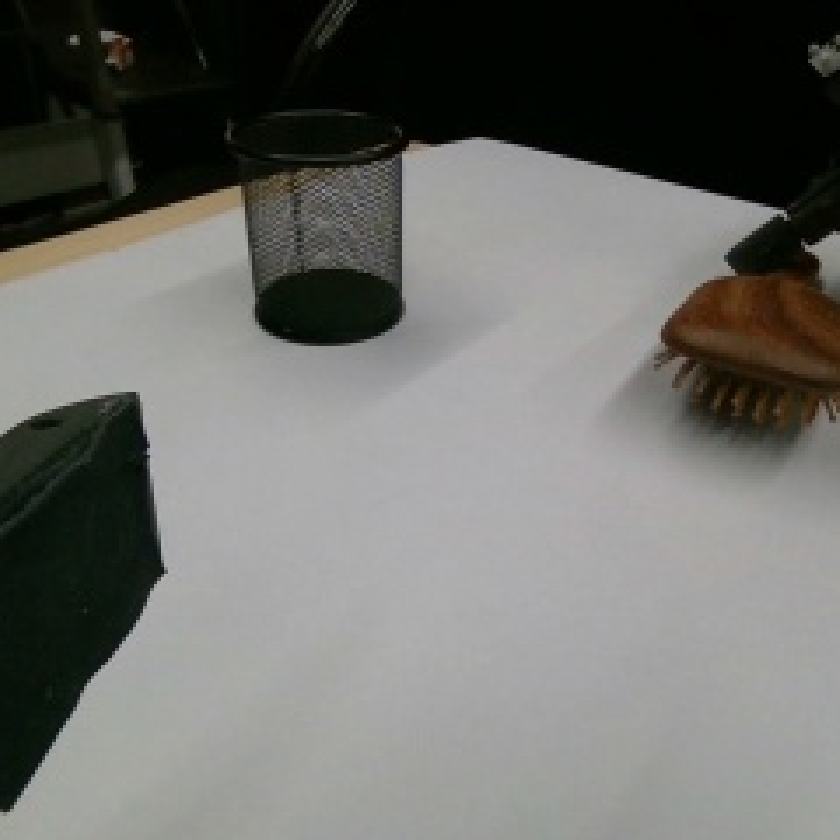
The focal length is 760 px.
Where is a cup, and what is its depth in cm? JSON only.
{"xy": [323, 288], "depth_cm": 38.1}
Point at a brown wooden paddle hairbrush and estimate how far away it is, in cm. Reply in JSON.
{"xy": [761, 337], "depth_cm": 33.2}
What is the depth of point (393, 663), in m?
0.24
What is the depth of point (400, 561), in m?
0.27
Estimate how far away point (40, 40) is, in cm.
178.3
